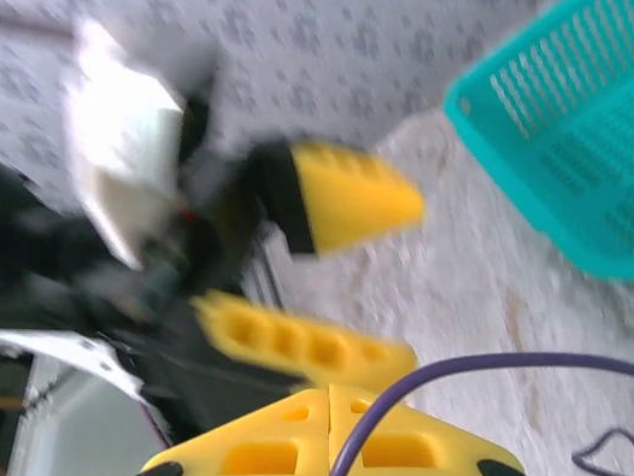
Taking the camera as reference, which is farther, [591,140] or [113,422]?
[113,422]

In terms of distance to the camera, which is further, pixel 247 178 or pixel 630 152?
pixel 630 152

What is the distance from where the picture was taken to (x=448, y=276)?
46.3cm

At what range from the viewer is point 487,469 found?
0.061 m

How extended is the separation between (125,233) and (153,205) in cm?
1.3

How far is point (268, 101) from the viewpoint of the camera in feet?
2.088

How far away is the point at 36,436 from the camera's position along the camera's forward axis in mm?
816

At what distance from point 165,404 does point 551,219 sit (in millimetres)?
263

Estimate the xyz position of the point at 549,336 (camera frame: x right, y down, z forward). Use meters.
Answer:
(0.185, 0.079, 0.372)

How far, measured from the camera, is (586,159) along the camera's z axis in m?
0.429

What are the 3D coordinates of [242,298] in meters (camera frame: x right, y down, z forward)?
(-0.032, 0.026, 0.204)

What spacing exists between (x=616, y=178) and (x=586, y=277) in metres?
0.096

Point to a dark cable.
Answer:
[515,358]

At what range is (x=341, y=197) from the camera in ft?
0.712

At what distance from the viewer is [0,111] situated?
21.86 inches

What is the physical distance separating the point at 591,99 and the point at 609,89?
0.71 inches

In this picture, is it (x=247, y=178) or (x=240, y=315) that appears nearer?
(x=240, y=315)

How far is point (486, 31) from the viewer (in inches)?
26.33
